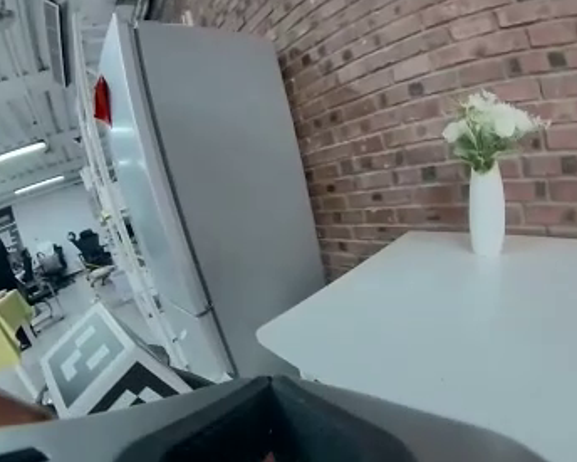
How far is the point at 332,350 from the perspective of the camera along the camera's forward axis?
0.328m

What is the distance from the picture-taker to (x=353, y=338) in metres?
0.343

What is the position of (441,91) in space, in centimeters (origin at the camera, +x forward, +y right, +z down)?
(58.9, 40.6, -37.4)

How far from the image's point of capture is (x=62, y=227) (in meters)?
4.091

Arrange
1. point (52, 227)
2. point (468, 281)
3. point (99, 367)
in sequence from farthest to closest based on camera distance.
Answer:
point (52, 227) > point (468, 281) > point (99, 367)

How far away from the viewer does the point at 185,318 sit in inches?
29.77

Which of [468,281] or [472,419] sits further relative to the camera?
[468,281]

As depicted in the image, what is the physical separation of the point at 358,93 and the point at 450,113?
29.5 cm

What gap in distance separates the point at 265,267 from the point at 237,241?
14.1 cm

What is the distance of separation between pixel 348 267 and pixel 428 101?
0.658 meters

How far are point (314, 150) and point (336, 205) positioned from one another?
0.228 m

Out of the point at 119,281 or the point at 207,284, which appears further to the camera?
the point at 119,281

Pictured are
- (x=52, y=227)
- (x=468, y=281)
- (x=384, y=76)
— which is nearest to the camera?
(x=468, y=281)

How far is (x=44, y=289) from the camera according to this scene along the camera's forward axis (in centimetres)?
379.4

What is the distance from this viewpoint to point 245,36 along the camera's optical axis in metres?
0.768

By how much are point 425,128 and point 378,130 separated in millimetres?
148

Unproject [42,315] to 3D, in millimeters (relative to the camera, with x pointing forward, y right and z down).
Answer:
(3186, -4281, 1370)

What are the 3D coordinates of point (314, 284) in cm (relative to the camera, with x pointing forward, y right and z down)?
(99.4, 10.5, 21.2)

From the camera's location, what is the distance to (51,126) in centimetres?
299.4

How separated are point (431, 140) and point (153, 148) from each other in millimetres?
737

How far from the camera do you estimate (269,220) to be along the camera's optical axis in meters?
0.838

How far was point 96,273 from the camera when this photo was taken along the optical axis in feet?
9.984

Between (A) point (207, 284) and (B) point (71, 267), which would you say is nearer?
(A) point (207, 284)
